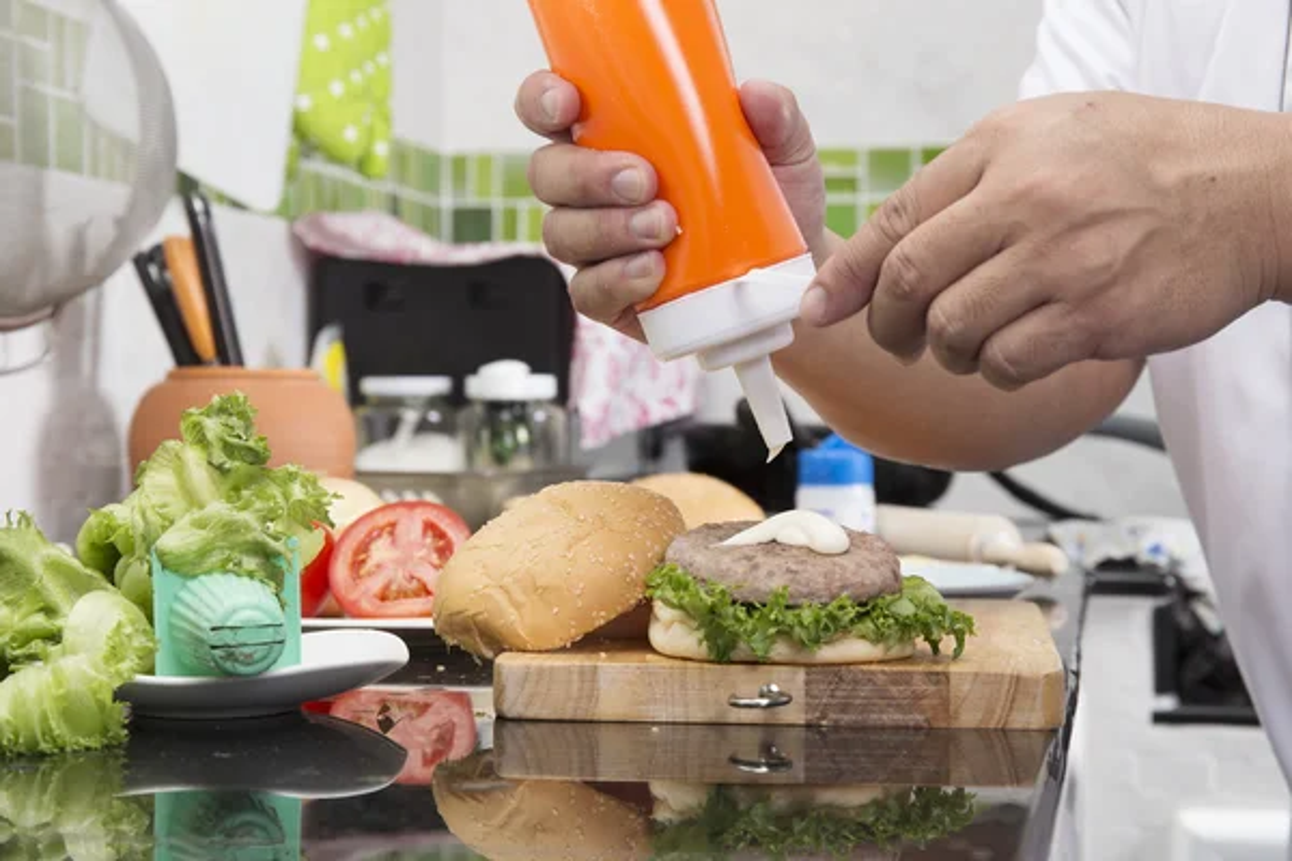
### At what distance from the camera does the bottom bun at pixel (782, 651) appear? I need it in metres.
1.078 m

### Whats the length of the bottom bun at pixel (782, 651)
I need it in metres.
0.106 m

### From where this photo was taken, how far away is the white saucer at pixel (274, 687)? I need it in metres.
1.037 m

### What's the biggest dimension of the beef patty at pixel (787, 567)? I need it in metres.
0.094 m

